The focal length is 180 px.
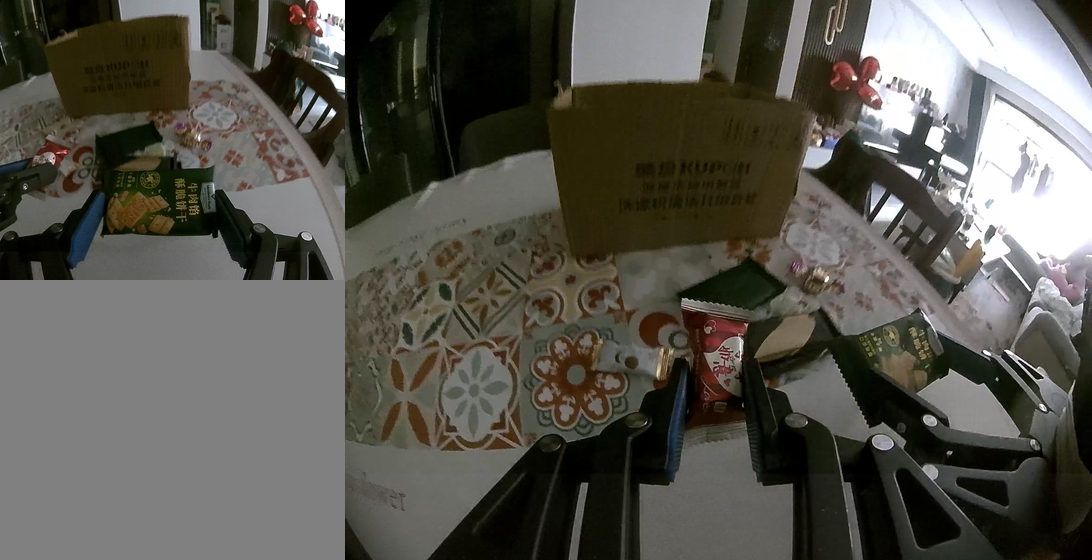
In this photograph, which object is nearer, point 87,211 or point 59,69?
point 87,211

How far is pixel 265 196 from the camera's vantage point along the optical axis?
177 millimetres

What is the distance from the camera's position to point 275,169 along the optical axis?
0.668 feet

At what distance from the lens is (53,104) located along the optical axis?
0.36m

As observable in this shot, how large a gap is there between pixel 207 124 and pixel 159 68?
11.1 centimetres

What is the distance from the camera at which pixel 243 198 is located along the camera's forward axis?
17.8 cm

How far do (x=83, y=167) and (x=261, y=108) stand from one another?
12.39 inches

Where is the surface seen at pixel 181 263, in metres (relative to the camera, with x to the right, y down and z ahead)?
(0.010, 0.108, 0.131)

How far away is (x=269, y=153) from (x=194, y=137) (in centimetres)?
10.9

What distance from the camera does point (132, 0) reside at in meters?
1.00

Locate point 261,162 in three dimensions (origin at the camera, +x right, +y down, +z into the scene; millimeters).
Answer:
(117, 28, 214)

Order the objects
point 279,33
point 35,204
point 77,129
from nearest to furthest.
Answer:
point 35,204
point 77,129
point 279,33

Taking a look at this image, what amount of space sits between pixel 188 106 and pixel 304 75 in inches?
15.45

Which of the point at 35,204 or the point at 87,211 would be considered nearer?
the point at 87,211

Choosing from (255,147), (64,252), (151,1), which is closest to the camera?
(64,252)

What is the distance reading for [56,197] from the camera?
7.00 inches

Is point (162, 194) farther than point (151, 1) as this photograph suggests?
No

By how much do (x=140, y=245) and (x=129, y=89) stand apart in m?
0.22

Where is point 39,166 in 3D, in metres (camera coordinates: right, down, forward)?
(-0.098, 0.019, 0.105)

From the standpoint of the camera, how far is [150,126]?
26.1 centimetres

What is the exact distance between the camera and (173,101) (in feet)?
0.96

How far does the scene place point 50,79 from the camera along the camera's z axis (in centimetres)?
52.1
